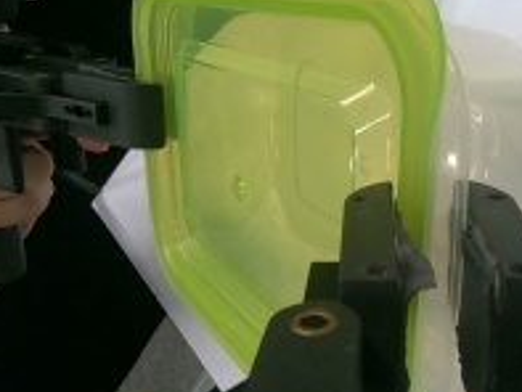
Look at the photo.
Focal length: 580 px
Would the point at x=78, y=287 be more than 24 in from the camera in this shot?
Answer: yes
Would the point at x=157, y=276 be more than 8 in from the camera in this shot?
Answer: yes
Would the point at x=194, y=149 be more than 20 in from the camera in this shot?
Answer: no
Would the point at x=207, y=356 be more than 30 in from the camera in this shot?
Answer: no
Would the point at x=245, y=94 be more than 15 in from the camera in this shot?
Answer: no
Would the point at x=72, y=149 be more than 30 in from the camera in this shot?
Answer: no
